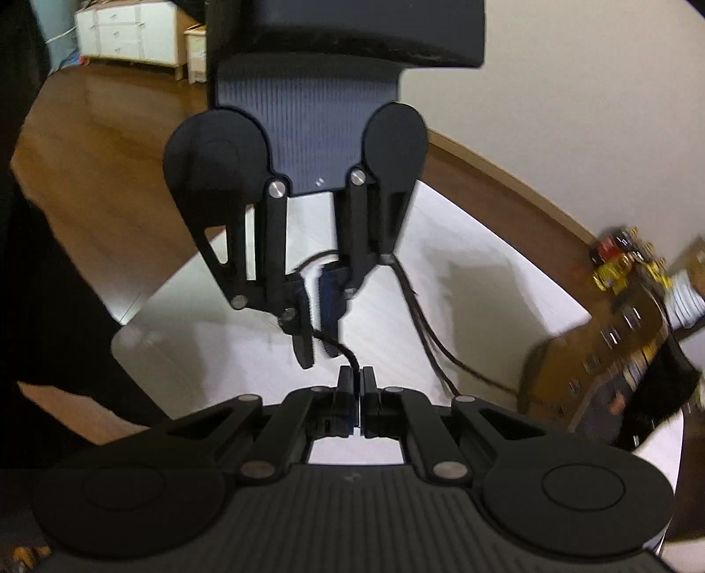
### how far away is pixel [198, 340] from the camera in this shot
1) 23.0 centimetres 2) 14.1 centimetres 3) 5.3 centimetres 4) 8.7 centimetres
1)

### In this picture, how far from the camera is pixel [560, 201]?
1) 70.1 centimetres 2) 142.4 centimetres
2)

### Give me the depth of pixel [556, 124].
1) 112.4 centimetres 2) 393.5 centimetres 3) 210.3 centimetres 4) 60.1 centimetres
1)

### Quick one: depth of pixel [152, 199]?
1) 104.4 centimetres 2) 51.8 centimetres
1)

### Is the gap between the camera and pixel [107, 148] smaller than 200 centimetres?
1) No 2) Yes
2)

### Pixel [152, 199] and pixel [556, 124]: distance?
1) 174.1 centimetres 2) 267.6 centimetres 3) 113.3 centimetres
1)

